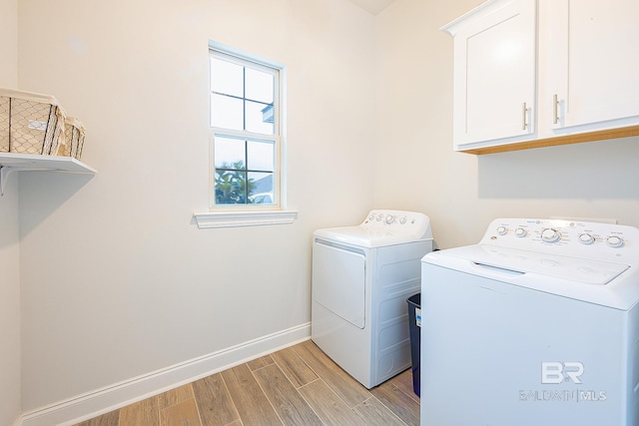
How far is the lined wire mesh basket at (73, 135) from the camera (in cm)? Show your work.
Edge pixels: (76, 118), (68, 157)
Real size ≈ 17.6 cm
Apparent size = √((76 - 68)² + (157 - 118)²) = 40 px
Focal length ≈ 260 px
Distance from the camera = focal length · real size / apparent size = 260 · 17.6 / 40 = 114.4 cm
